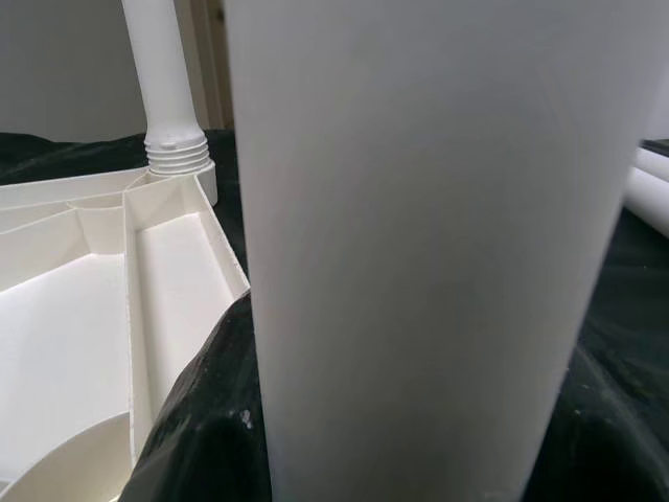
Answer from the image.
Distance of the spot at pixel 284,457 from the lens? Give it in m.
Roughly 0.059 m from the viewpoint.
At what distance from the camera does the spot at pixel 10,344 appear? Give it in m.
I'd say 0.226 m.
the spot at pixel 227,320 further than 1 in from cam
Yes
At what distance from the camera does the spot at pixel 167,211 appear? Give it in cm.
It's 34.9 cm away.
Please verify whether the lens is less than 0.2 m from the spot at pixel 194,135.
No
